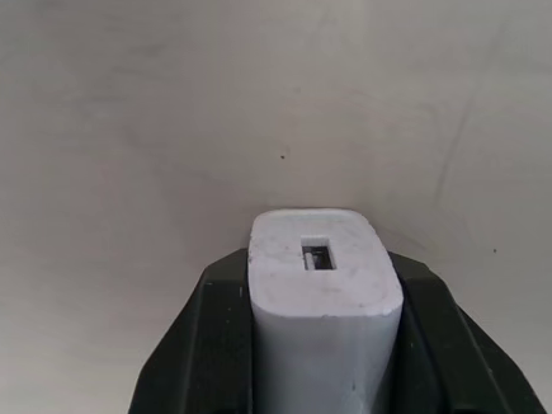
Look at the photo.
From the camera's point of view, is the surface at column 354, row 393 or the surface at column 188, row 267 farther away? Answer in JSON.
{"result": "surface at column 188, row 267"}
The surface at column 262, row 205 is how far from the camera? I need it in mm. Answer in JSON.
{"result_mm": 95}
Distance between the surface at column 446, row 354 and the surface at column 188, row 267 please
I need it in mm. Answer in JSON.
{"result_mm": 54}
